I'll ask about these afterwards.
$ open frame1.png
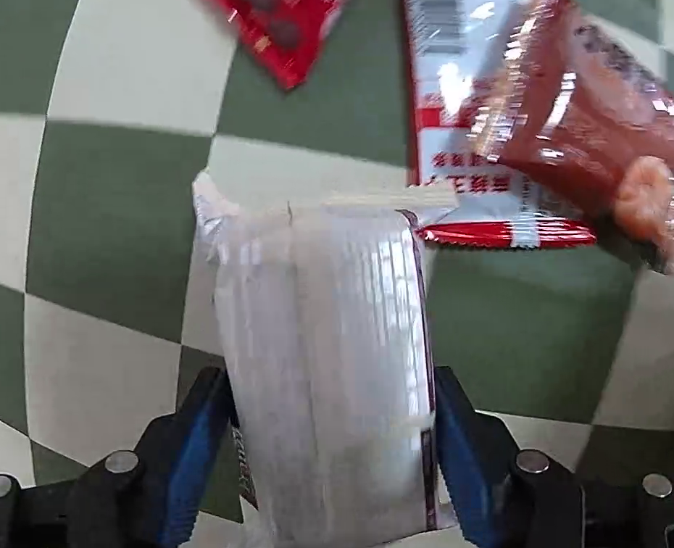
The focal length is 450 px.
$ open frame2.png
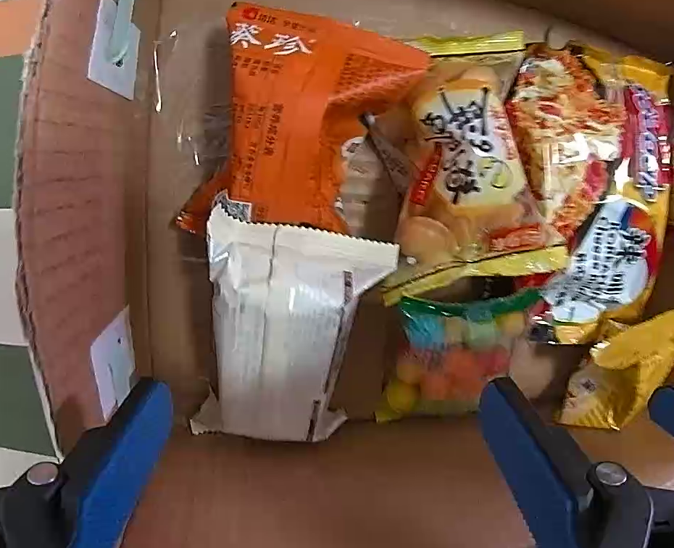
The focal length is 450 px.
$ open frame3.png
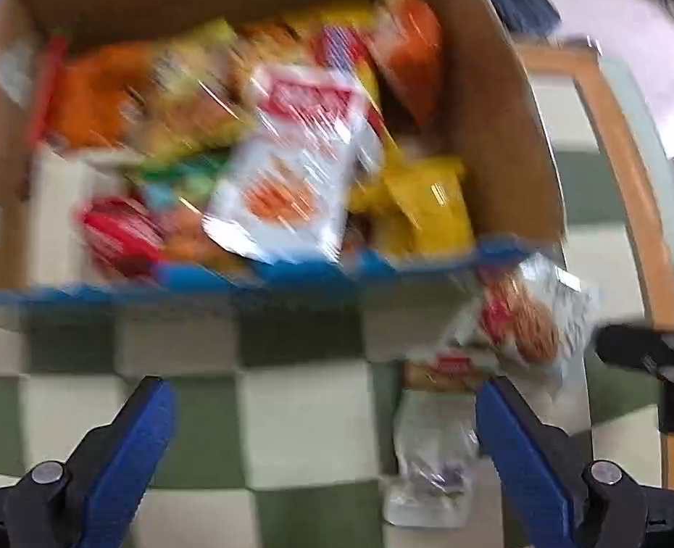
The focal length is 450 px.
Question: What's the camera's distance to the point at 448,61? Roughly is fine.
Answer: Roughly 26 cm.

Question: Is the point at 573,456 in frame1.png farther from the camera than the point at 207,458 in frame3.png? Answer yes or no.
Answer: No.

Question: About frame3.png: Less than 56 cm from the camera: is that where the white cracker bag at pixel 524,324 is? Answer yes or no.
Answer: Yes.

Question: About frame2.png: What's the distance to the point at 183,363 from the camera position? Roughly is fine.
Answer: Roughly 21 cm.

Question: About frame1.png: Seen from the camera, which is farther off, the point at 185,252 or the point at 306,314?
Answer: The point at 185,252.

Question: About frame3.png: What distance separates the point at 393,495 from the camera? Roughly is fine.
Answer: Roughly 24 cm.

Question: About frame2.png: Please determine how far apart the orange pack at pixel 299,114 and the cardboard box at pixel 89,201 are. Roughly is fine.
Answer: Roughly 8 cm.

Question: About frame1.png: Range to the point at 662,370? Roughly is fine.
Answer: Roughly 12 cm.

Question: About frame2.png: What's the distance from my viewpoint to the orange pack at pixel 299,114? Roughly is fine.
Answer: Roughly 14 cm.

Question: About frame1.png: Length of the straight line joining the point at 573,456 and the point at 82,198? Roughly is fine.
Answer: Roughly 19 cm.

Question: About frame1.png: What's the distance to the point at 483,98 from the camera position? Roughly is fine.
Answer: Roughly 11 cm.

